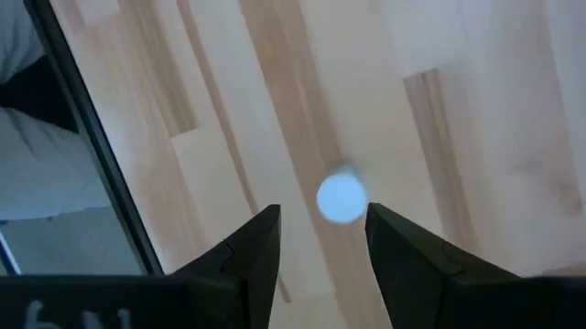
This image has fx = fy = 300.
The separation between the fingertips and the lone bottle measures 46mm.
